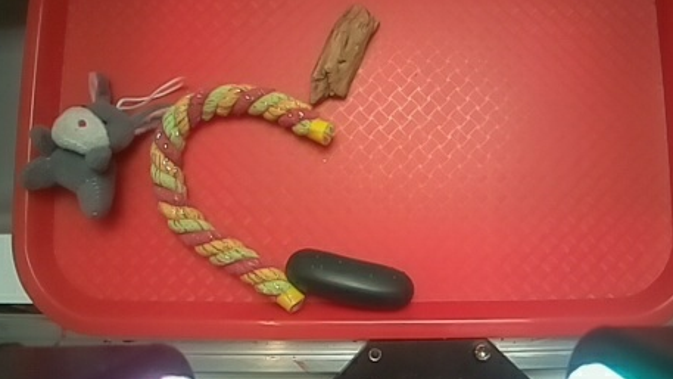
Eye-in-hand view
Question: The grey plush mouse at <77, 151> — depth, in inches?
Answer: 10.6 inches, roughly.

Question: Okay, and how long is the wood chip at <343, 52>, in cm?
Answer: Somewhere around 6.3 centimeters.

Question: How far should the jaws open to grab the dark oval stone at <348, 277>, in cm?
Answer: 2.5 centimeters

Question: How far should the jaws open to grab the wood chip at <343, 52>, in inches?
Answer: 0.9 inches or so.

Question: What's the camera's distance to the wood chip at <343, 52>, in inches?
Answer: Around 11.4 inches.

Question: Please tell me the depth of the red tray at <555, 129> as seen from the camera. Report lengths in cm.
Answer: It's about 29.4 centimeters away.

